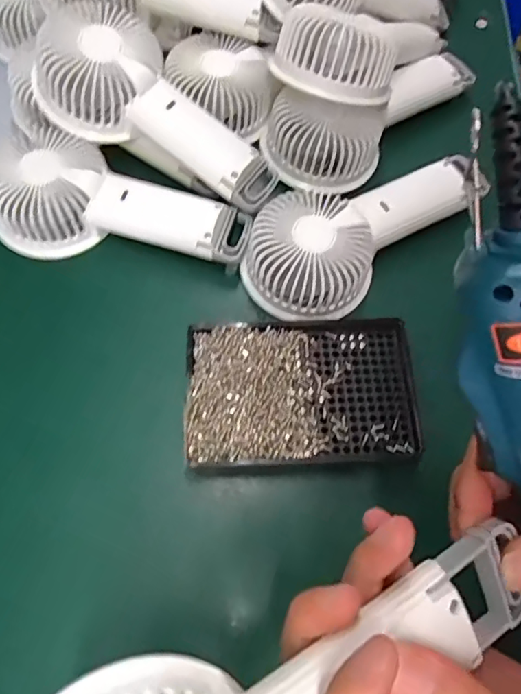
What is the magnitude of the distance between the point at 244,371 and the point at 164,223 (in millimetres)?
116

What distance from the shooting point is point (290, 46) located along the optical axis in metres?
0.355

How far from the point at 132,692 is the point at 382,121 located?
1.243 feet

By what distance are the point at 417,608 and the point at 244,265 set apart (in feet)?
0.817

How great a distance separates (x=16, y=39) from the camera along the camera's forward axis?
0.420 meters

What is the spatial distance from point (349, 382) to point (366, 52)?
211 mm

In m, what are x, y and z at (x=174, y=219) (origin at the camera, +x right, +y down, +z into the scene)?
(-0.057, -0.085, 0.363)

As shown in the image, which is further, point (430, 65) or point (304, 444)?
point (430, 65)

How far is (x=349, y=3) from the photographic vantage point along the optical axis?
0.396 m

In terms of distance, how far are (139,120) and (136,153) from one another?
0.038m

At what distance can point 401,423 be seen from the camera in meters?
0.331

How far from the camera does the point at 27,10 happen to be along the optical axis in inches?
16.15

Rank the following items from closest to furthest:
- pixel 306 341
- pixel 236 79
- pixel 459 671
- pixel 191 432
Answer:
pixel 459 671, pixel 191 432, pixel 306 341, pixel 236 79

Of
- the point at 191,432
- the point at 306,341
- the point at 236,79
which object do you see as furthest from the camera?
the point at 236,79

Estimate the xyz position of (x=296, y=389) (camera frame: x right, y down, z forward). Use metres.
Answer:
(0.022, 0.026, 0.334)

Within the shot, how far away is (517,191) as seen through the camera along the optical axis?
0.498ft

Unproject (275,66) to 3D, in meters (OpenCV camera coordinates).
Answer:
(0.010, -0.192, 0.371)

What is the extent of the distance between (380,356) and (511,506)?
129 millimetres

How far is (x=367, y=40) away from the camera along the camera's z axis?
0.345 meters

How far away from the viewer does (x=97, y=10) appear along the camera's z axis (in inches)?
14.23

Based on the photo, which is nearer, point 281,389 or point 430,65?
point 281,389

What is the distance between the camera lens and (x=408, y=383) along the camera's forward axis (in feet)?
1.130

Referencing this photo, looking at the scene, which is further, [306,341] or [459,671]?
[306,341]
